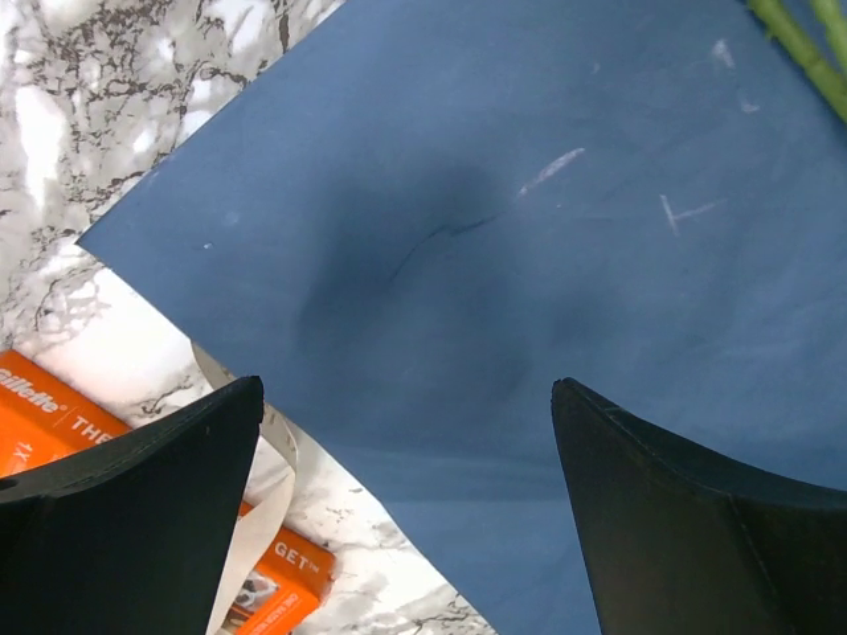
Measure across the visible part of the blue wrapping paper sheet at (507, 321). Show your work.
Real span ≈ 19.8 cm
Endpoints: (344, 465), (796, 69)
Span in pixels = √((796 − 344)² + (465 − 69)²) = 601 px
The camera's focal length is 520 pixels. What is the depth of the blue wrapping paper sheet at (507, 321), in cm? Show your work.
Distance from the camera = focal length × real span / span in pixels = 520 × 19.8 / 601 = 17.1 cm
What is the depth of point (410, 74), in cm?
15.1
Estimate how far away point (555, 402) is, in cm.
14.9
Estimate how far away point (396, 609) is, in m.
0.260
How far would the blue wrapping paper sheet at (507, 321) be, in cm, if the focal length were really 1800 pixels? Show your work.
Distance from the camera = focal length × real span / span in pixels = 1800 × 19.8 / 601 = 59.3 cm
